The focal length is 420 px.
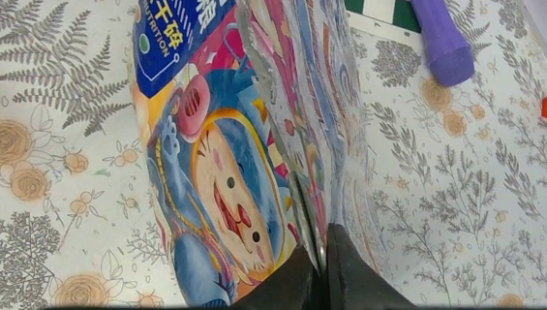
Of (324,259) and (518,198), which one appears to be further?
(518,198)

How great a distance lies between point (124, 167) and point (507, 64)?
17.94 inches

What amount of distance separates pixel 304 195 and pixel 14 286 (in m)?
0.332

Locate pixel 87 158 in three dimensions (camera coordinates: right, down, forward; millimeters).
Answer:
(-162, 4, 394)

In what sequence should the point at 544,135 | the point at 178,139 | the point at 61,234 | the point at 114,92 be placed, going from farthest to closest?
1. the point at 544,135
2. the point at 114,92
3. the point at 61,234
4. the point at 178,139

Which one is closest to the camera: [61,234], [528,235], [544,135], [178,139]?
[178,139]

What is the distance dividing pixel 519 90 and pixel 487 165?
113 mm

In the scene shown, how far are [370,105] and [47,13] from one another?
0.319 meters

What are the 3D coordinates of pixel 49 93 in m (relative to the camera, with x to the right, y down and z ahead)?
(-0.195, -0.053, 0.402)

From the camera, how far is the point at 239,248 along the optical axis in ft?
0.643

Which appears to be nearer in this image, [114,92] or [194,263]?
[194,263]

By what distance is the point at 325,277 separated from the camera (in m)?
0.099

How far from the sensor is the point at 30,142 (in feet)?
1.278

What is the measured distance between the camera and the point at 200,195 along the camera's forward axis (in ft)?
0.722

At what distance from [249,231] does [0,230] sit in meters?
0.284

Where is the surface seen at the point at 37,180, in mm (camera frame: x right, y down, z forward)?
(-199, 23, 384)

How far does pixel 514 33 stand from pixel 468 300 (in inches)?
13.44

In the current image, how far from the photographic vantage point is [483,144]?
1.530 feet

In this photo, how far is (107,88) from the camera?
0.410m

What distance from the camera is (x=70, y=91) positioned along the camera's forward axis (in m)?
0.405

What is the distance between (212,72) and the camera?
7.99 inches

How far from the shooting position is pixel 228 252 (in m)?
0.207

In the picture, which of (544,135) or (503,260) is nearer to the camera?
(503,260)
